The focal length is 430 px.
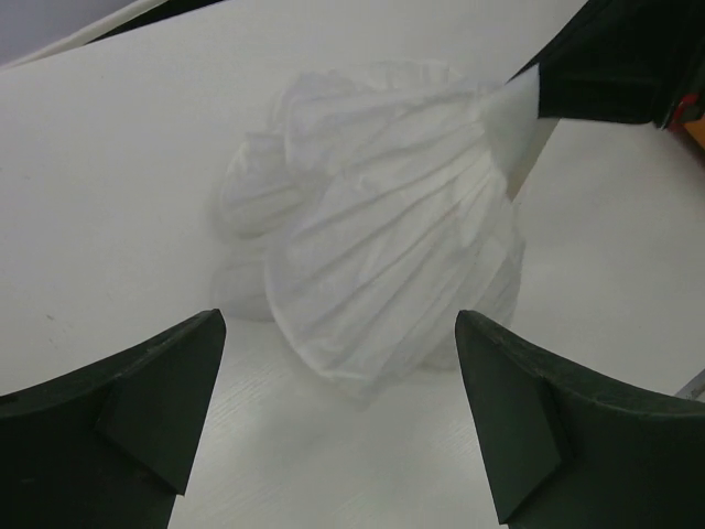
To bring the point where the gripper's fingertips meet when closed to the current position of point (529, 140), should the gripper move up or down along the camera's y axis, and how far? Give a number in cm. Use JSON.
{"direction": "up", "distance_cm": 9.8}

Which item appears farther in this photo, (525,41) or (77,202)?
(525,41)

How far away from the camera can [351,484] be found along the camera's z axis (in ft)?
1.308

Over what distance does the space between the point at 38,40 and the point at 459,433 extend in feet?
2.052

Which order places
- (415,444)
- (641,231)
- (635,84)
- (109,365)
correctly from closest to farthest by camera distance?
1. (109,365)
2. (635,84)
3. (415,444)
4. (641,231)

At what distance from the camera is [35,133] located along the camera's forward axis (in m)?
0.456

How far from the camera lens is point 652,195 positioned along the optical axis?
55.7 cm

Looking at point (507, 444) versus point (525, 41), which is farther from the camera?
point (525, 41)

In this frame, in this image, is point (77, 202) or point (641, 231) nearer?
point (77, 202)

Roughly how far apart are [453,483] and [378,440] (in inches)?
3.28

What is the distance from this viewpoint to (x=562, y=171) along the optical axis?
545mm

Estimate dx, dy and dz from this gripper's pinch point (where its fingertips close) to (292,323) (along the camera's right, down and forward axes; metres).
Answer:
(-0.056, 0.036, 0.275)

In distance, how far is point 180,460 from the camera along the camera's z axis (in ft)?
0.375

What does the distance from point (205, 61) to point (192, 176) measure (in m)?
0.157

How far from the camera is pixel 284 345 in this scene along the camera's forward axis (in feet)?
1.403

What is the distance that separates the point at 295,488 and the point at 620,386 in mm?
372

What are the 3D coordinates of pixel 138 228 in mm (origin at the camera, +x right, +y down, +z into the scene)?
(-224, -43, 442)

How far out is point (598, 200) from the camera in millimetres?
541

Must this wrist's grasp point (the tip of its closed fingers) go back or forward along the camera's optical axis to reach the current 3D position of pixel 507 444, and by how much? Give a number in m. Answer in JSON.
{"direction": "back", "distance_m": 0.047}

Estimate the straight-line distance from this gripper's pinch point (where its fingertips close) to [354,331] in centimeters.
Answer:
27.0

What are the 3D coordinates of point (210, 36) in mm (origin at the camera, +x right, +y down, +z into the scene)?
(-178, -288, 526)

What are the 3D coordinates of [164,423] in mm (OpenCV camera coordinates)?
(-47, 38, 105)

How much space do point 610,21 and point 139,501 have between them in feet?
0.888

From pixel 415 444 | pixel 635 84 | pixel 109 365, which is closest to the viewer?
pixel 109 365

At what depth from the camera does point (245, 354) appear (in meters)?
0.419

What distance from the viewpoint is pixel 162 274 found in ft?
1.414
